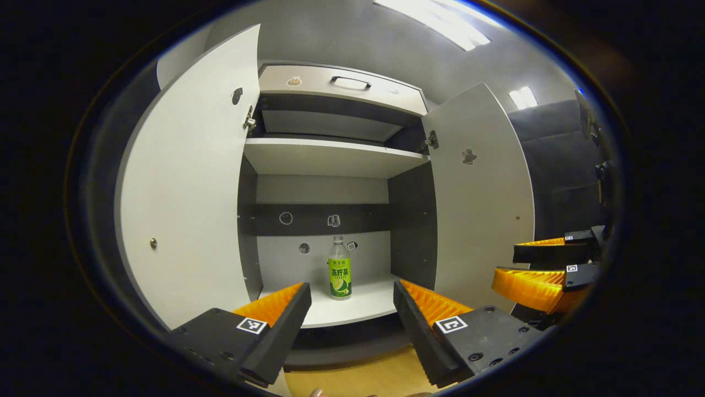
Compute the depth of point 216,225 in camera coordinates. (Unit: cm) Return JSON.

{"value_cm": 18.4}

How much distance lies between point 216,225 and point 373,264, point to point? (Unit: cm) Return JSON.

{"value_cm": 58.7}

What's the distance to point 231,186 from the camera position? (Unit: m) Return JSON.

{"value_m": 0.245}

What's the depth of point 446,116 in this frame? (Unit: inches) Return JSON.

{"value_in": 14.8}

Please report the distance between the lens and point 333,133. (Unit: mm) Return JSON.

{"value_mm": 625}

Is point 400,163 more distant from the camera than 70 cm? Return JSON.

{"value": false}

